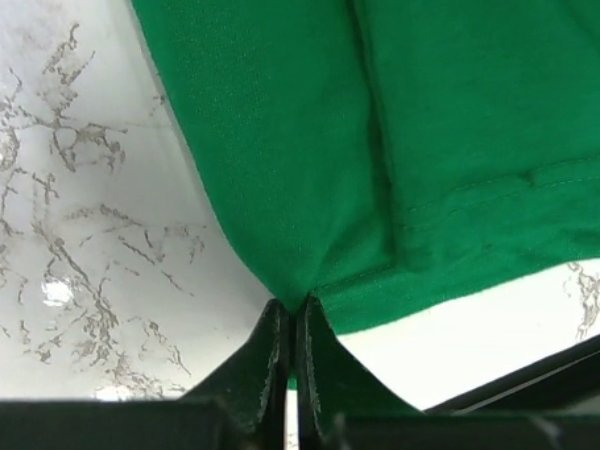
Ranking the spot at pixel (x=433, y=356) and the spot at pixel (x=259, y=52) by distance from the camera, which comes out farther?
Answer: spot at pixel (x=433, y=356)
Depth comparison between the spot at pixel (x=67, y=139) and the spot at pixel (x=454, y=330): which is farther?
Answer: spot at pixel (x=454, y=330)
Please tell me the depth of the spot at pixel (x=369, y=147) as seen from the camera. Report lengths in centimeters. A rough figure will do. Just the number.
Answer: 14
